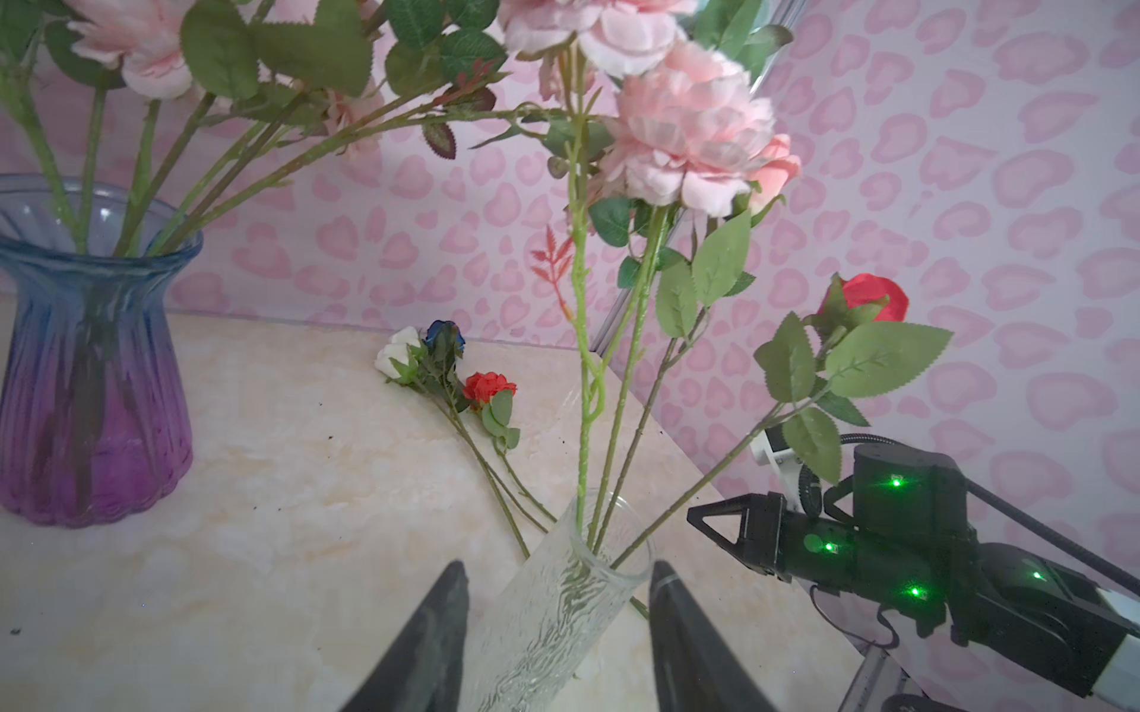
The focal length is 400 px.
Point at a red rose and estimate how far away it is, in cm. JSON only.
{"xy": [484, 384], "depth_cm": 60.6}
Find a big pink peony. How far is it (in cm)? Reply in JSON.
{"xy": [690, 129], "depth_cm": 15.7}
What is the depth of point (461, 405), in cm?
59.0
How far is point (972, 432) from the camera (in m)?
0.569
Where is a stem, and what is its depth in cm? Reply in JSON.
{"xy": [101, 82], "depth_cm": 23.4}
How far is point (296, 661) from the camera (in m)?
0.297
